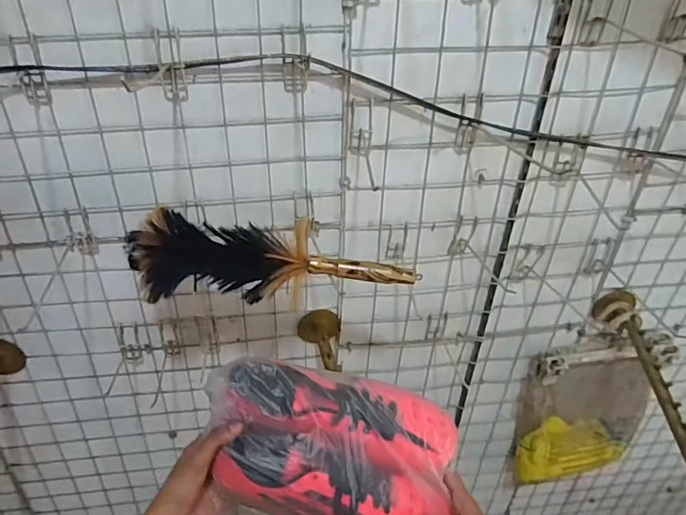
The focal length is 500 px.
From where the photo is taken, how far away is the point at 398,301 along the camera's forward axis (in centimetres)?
81.9

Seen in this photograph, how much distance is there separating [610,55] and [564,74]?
57 mm

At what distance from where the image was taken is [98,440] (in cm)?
88.8

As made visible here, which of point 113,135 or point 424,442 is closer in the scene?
point 424,442

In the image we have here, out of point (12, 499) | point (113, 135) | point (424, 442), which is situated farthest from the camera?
point (12, 499)

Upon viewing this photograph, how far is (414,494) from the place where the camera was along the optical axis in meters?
0.514

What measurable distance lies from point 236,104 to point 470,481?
96.0cm

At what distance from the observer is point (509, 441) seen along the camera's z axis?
1.098 m

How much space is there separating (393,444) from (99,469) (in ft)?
2.264

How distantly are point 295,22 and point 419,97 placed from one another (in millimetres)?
177

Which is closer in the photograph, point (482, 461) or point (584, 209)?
point (584, 209)

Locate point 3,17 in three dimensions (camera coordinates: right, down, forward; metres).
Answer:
(-0.353, -0.250, 0.493)

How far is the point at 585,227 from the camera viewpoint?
0.797 metres

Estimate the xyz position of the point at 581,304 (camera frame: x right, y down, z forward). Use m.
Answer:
(0.412, 0.082, 0.906)

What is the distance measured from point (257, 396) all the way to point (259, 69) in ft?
1.206

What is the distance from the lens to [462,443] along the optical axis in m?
1.062

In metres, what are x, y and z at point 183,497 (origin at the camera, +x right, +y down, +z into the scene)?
(-0.148, 0.222, 0.452)

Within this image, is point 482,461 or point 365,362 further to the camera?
point 482,461

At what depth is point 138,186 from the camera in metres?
0.624

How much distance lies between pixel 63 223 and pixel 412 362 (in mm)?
606

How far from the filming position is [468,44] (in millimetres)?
609

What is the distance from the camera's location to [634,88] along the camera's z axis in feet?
2.237

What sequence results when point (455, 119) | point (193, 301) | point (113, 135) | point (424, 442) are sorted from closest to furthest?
point (424, 442), point (113, 135), point (455, 119), point (193, 301)
